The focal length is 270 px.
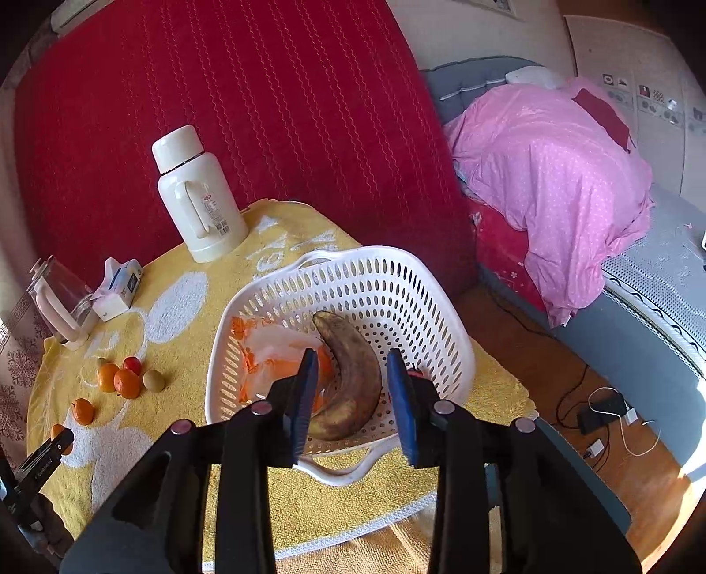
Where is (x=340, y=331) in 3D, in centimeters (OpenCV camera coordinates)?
(-0.7, 3.4, 22.0)

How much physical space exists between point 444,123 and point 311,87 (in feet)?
2.353

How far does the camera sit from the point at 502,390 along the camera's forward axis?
183 mm

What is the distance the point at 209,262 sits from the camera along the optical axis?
0.444 metres

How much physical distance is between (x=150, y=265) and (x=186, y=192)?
0.273 meters

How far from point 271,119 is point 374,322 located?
82.6cm

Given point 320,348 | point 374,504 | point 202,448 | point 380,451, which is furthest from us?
point 320,348

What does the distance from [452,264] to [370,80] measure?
2.764 feet

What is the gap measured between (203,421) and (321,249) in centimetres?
27.6

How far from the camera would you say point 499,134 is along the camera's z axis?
0.884 metres

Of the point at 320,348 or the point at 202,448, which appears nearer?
the point at 202,448

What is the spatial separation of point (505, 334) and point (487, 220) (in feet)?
1.586

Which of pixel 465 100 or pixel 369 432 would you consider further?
pixel 465 100

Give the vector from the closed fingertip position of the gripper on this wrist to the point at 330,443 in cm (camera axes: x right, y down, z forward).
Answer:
(-1.4, 6.7, 3.3)

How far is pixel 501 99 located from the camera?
93.3 cm

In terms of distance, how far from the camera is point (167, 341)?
1.021 ft

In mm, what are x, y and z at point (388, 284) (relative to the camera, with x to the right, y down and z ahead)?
(34, -5, 238)

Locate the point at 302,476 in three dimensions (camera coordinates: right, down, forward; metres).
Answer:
(-0.034, 0.136, 0.162)

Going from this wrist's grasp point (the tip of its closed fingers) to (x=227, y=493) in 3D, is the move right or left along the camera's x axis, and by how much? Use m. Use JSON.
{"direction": "left", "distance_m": 0.030}

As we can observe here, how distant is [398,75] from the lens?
2.655 feet

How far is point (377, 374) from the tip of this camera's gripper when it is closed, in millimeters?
74

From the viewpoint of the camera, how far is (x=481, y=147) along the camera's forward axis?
0.976 metres

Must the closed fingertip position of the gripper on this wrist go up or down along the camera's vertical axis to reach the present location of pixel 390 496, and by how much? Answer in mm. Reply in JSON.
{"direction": "down", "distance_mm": 97}

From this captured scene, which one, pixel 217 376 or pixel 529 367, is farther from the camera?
pixel 529 367

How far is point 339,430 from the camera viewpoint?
165 mm

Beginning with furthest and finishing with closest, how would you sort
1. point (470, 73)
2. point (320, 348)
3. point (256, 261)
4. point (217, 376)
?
1. point (470, 73)
2. point (256, 261)
3. point (320, 348)
4. point (217, 376)

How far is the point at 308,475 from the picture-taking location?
6.36 inches
